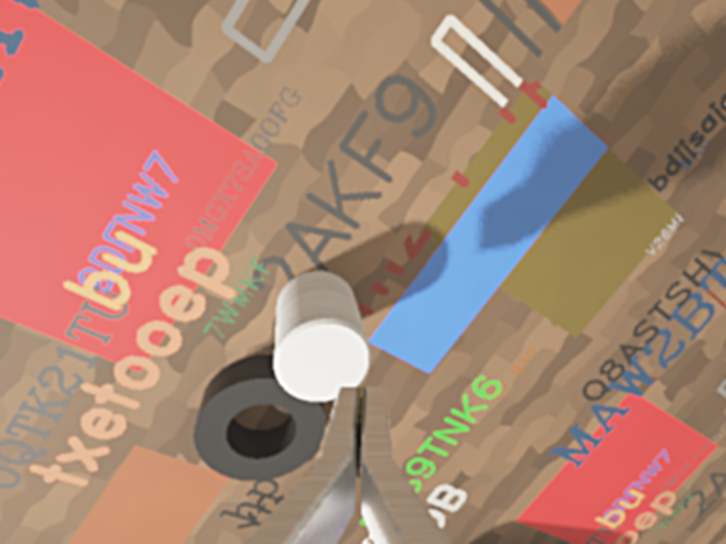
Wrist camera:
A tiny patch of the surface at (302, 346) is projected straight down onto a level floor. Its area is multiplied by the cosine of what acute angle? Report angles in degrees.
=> 0°.
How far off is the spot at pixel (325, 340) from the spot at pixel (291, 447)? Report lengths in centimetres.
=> 8.2cm.
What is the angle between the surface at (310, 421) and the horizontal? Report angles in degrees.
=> 0°.
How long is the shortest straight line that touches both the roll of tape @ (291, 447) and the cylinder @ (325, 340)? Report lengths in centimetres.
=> 1.3cm.
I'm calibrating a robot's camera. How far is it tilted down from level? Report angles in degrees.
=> 64°.
